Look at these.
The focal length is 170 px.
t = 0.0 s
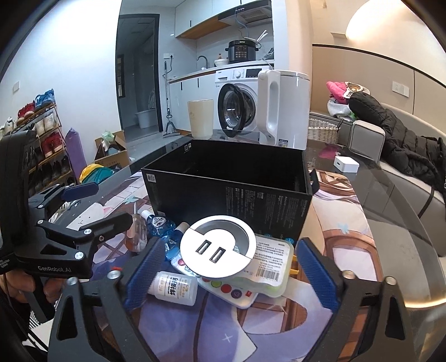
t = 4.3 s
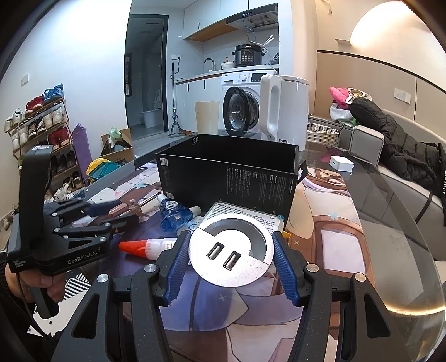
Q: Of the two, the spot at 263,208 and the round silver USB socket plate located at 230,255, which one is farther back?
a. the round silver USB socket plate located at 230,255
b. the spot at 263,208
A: b
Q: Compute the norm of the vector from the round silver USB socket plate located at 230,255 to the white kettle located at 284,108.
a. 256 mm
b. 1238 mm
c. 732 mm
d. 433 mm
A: d
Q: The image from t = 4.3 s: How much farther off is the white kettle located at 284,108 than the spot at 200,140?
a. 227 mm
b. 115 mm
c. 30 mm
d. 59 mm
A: b
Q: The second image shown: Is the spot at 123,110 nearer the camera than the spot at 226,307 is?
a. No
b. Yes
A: a
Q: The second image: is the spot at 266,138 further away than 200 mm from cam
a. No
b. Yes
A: b
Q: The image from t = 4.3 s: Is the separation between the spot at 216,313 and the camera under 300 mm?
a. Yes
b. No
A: a
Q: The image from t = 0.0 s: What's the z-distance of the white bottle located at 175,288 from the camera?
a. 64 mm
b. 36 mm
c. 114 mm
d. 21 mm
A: c
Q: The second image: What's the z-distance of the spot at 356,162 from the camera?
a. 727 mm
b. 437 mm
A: b
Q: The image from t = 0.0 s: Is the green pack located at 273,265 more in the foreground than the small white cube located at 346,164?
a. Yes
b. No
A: a
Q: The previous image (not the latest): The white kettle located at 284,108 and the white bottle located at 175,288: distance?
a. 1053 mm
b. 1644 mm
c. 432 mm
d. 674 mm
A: c
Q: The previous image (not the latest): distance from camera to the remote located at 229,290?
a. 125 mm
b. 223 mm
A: a
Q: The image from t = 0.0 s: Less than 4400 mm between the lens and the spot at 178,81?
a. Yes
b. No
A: a
